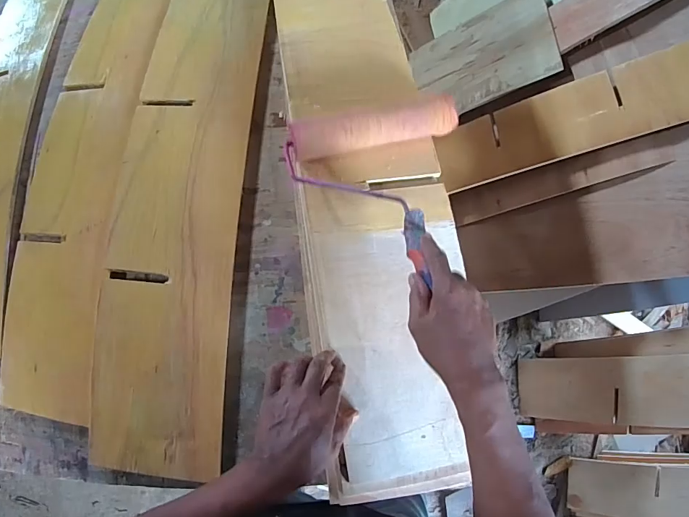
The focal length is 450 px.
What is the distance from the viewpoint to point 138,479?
547 mm

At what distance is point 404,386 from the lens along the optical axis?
0.548 metres

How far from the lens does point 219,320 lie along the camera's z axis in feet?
1.972

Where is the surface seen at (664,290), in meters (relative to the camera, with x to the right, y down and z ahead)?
(1.095, 0.108, 1.227)

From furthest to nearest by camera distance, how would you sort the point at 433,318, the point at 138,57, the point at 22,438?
1. the point at 138,57
2. the point at 22,438
3. the point at 433,318

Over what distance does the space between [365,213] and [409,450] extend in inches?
12.55

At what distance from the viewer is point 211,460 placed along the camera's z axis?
0.555 m

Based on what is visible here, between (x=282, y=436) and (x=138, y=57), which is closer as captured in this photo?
(x=282, y=436)

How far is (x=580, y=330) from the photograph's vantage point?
1440 mm

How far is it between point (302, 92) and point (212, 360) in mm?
414

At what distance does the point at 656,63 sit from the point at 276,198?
1003 mm

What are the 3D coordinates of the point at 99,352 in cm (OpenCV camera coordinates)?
(-34.7, 13.4, 55.4)

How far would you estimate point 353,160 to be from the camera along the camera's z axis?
612mm

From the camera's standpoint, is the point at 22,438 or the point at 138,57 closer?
the point at 22,438

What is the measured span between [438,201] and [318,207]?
0.553ft

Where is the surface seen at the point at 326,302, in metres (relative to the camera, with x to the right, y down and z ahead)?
(-0.022, 0.055, 0.565)

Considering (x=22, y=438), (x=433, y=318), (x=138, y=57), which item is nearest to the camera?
(x=433, y=318)

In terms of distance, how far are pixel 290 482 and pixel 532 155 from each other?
41.91 inches

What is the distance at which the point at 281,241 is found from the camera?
65.1 cm

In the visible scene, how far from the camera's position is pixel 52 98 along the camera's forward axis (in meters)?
0.673

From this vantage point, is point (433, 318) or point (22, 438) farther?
point (22, 438)

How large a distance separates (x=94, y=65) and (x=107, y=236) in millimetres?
358

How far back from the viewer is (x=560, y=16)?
3.540 ft
